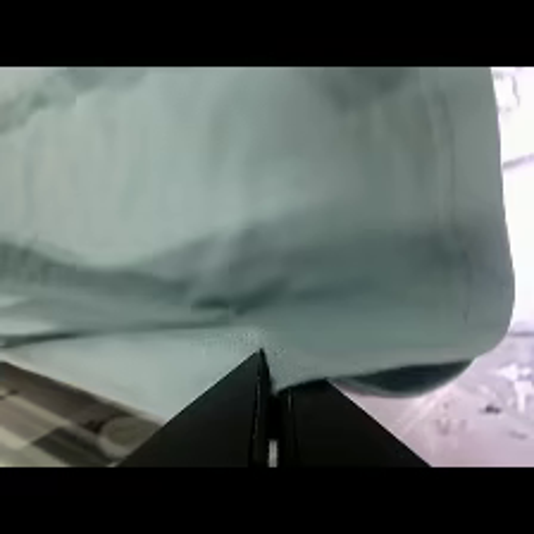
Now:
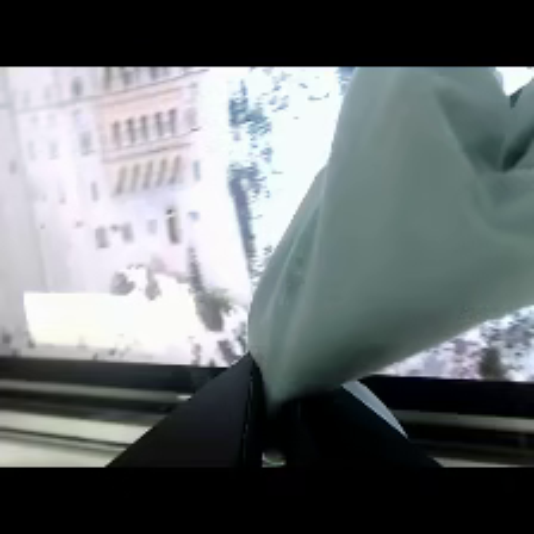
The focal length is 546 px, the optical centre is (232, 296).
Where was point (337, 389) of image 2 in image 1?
on the gripper
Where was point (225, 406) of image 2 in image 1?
on the gripper
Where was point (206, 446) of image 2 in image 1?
on the gripper
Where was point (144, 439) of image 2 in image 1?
on the gripper
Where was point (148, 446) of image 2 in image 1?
on the gripper
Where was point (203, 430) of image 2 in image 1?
on the gripper
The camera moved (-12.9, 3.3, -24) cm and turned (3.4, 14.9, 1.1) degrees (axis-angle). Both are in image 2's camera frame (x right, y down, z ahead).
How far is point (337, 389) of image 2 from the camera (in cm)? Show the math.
Match in image 1: it moves with the camera, so can't triangulate
Depth by eye ≈ 14.2 cm
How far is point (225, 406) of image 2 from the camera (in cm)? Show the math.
Match in image 1: it moves with the camera, so can't triangulate
Depth by eye ≈ 13.2 cm
